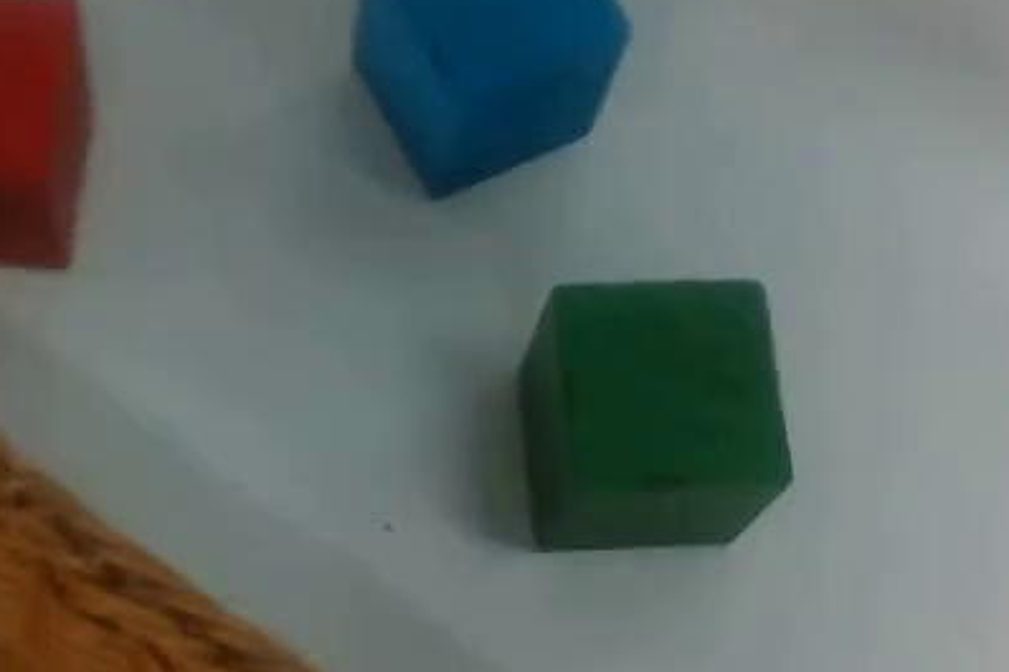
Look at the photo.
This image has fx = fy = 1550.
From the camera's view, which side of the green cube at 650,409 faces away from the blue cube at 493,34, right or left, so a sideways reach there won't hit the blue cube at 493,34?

right

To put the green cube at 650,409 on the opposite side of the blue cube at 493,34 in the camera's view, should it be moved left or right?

left

